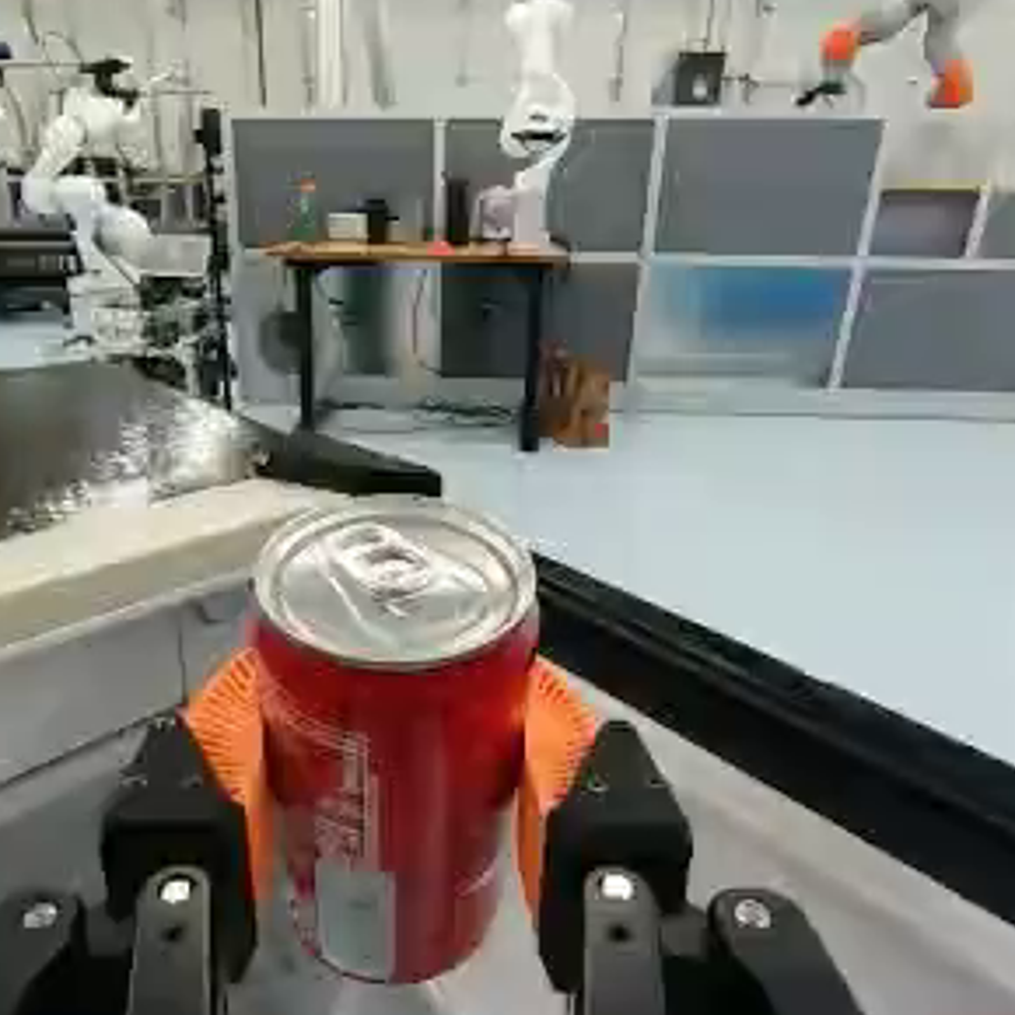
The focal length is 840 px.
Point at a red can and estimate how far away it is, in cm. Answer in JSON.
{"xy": [407, 813], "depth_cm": 17.0}
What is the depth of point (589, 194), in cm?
340.3
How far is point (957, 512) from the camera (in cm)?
265.8
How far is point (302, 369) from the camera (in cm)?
338.7
